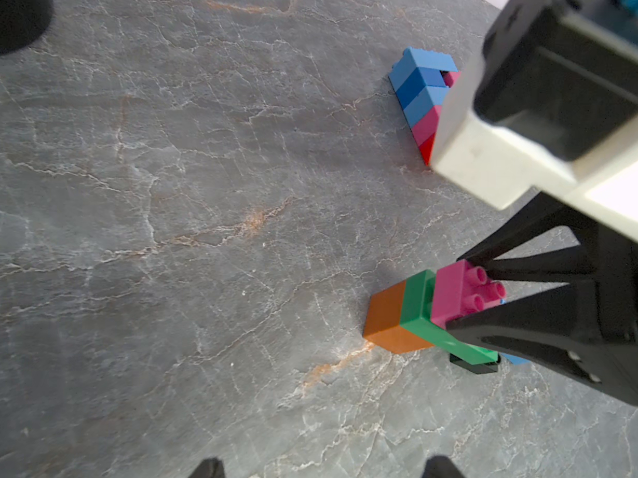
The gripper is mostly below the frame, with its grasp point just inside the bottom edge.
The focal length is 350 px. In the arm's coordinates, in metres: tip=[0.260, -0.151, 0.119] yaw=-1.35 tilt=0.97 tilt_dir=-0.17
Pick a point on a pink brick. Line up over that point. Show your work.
Pink brick: pixel (468, 293)
Going straight down, the gripper lands at: (219, 457)
Gap right in the image ≈ 0.096 m
Gap up in the image ≈ 0.073 m
Image right, in the arm's axes = (cos(yaw), sin(yaw)) = (cos(-1.35), sin(-1.35)) = (0.219, -0.976)
Image up, in the arm's axes = (-sin(yaw), cos(yaw)) = (0.976, 0.219)
Move = gap right · image right + gap up · image up = 0.096 · (0.219, -0.976) + 0.073 · (0.976, 0.219) = (0.092, -0.078) m
Target = tip + move = (0.260, -0.151) + (0.092, -0.078) = (0.352, -0.229) m
Length of the move = √(0.092² + (-0.078)²) = 0.121 m
Lined up already (within 0.02 m)? 0.121 ≥ 0.02, so no
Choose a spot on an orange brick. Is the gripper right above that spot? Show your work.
Orange brick: pixel (382, 329)
Going straight down, the gripper lands at: (219, 457)
Gap right in the image ≈ 0.092 m
Gap up in the image ≈ 0.069 m
Image right, in the arm's axes = (cos(yaw), sin(yaw)) = (cos(-1.35), sin(-1.35)) = (0.219, -0.976)
Image up, in the arm's axes = (-sin(yaw), cos(yaw)) = (0.976, 0.219)
Move = gap right · image right + gap up · image up = 0.092 · (0.219, -0.976) + 0.069 · (0.976, 0.219) = (0.087, -0.075) m
Target = tip + move = (0.260, -0.151) + (0.087, -0.075) = (0.347, -0.226) m
Length of the move = √(0.087² + (-0.075)²) = 0.115 m
Lined up (within 0.02 m)? 0.115 ≥ 0.02, so no
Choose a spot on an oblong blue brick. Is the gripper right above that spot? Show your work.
Oblong blue brick: pixel (423, 77)
Going straight down, the gripper lands at: (219, 457)
Gap right in the image ≈ 0.144 m
Gap up in the image ≈ 0.293 m
Image right, in the arm's axes = (cos(yaw), sin(yaw)) = (cos(-1.35), sin(-1.35)) = (0.219, -0.976)
Image up, in the arm's axes = (-sin(yaw), cos(yaw)) = (0.976, 0.219)
Move = gap right · image right + gap up · image up = 0.144 · (0.219, -0.976) + 0.293 · (0.976, 0.219) = (0.318, -0.076) m
Target = tip + move = (0.260, -0.151) + (0.318, -0.076) = (0.578, -0.227) m
Length of the move = √(0.318² + (-0.076)²) = 0.327 m
Lined up (within 0.02 m)? 0.327 ≥ 0.02, so no
